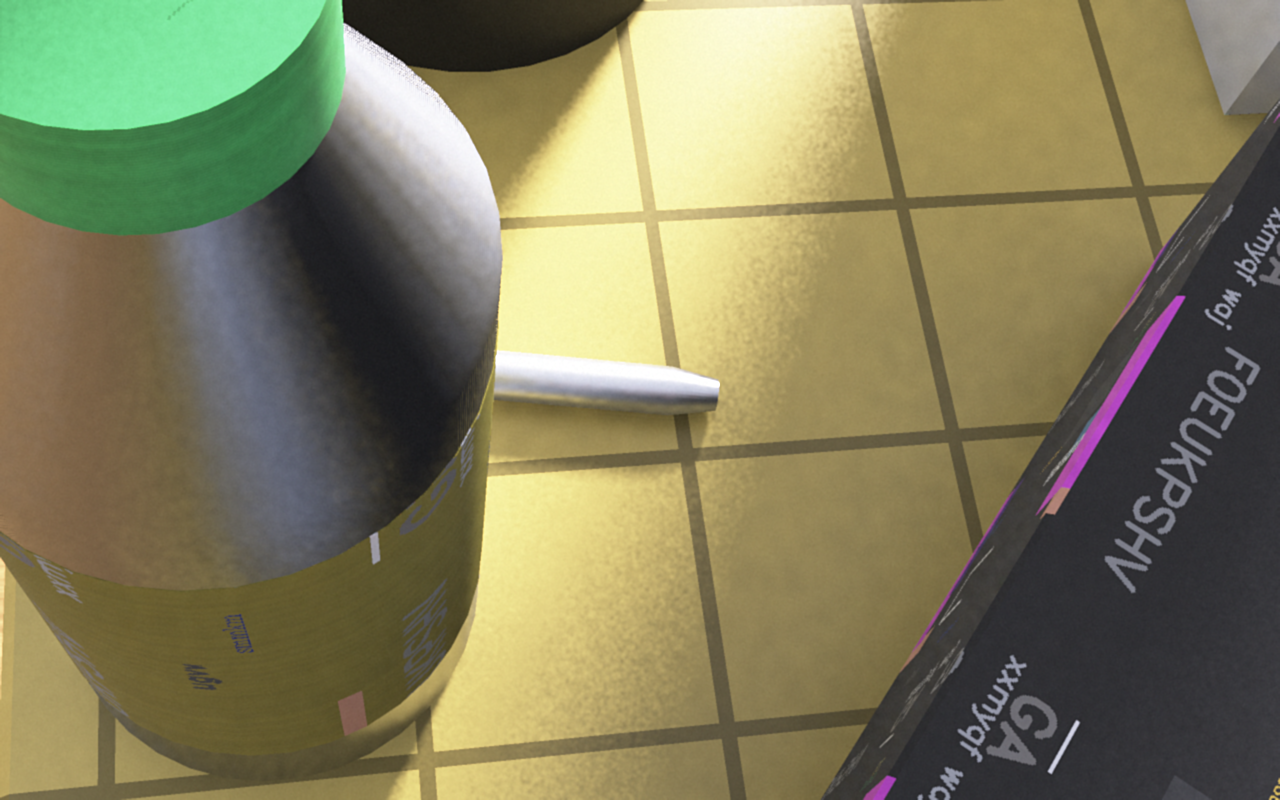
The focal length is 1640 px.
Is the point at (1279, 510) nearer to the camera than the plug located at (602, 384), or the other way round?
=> the point at (1279, 510)
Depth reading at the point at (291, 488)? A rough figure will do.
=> 5 in
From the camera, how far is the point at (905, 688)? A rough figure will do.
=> 8 in
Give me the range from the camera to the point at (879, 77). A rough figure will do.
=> 11 in
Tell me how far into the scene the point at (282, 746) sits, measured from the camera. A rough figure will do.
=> 8 in
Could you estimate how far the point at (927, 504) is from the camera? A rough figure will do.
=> 10 in
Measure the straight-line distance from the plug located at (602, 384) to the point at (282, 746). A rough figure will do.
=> 3 in
